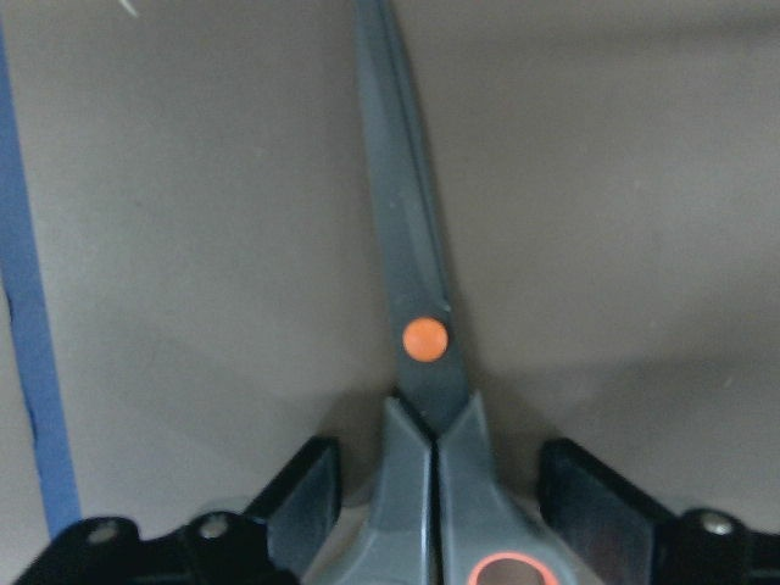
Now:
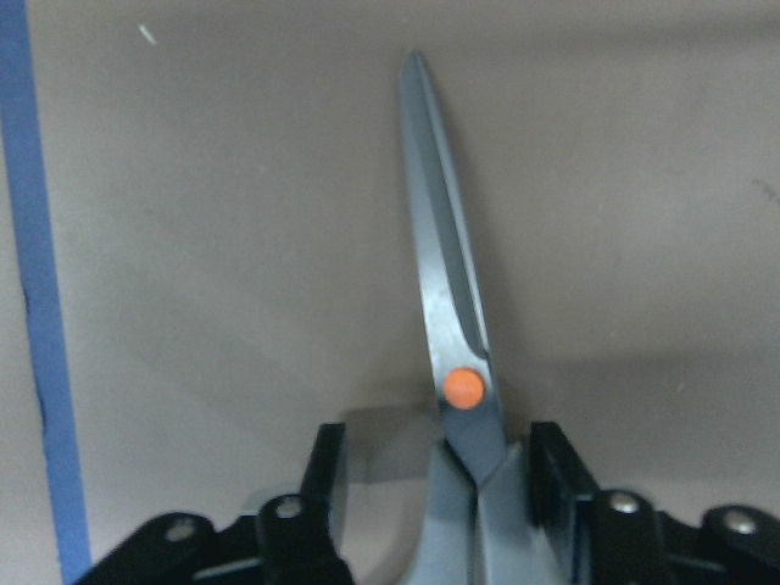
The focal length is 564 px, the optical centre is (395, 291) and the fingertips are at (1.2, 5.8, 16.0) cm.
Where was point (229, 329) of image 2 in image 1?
[227, 331]
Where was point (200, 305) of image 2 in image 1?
[196, 305]
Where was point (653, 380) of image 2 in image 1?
[696, 387]
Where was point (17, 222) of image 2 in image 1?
out of view
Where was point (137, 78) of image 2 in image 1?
[118, 54]
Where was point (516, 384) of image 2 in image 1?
[528, 394]
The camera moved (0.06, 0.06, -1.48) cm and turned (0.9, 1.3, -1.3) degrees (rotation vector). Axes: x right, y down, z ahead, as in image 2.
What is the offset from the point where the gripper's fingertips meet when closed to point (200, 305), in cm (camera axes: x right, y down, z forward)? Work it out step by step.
Match in image 1: (196, 305)
Lens distortion: small
Without the rotation = (196, 305) rotated by (-0.9, -1.3, 1.3) degrees = (181, 309)
Disparity in x = 181 - 200 = -19 px
Pixels from centre = 181 - 395 = -214 px
Depth = (focal length * move right - pixels from centre * move ahead) / disparity = (564 * 0.06 - (-214) * (-1.48)) / (-19) = (33.84 - 316.72) / (-19) = -282.88 / (-19) = 14.9 cm
Right of the camera = (x - centre x) * depth / focal length = (200 - 395) * 14.9 / 564 = -5.2 cm
Down from the camera = (y - centre y) * depth / focal length = (305 - 291) * 14.9 / 564 = 0.4 cm
Offset = (right, down, depth) - fingertips = (-5.2, 0.4, 14.9) - (1.2, 5.8, 16.0) = (-6.4, -5.4, -1.1) cm
Between the fingers? no
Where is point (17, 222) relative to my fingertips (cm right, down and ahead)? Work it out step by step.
Match in image 1: out of view, so can't triangulate
Depth ≈ 15.0 cm
Right of the camera = (x - centre x) * depth / focal length = (17 - 395) * 15.0 / 564 = -10.1 cm
Down from the camera = (y - centre y) * depth / focal length = (222 - 291) * 15.0 / 564 = -1.8 cm
Offset = (right, down, depth) - fingertips = (-10.1, -1.8, 15.0) - (1.2, 5.8, 16.0) = (-11.3, -7.6, -1.0) cm
Between the fingers? no
